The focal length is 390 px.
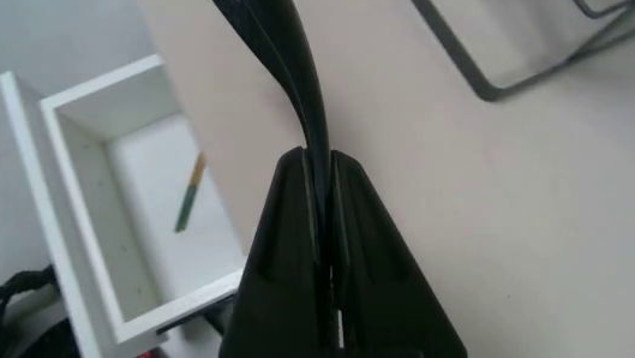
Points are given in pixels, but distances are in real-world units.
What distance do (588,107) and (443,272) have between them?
15.5 centimetres

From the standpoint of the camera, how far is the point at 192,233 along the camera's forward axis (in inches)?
24.01

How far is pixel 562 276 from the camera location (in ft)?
0.792

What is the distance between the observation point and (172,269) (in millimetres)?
591

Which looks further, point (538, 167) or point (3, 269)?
point (3, 269)

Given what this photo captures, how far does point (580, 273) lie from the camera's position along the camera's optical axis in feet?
0.800

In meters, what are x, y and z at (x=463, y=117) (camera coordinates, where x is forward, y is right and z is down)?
(0.259, 0.093, -0.040)

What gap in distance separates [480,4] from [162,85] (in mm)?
438

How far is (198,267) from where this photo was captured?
0.594m

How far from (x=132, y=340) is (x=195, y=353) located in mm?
257

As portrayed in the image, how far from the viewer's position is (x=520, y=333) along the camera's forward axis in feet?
0.748

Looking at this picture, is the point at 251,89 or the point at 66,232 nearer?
the point at 251,89

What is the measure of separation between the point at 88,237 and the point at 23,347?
407 millimetres

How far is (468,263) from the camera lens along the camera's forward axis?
0.767 feet

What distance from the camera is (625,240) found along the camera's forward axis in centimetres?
25.5

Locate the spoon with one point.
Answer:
(265, 41)

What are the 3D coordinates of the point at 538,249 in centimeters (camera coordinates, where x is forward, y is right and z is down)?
(24.3, 13.1, 4.2)

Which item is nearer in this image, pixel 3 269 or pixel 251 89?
pixel 251 89
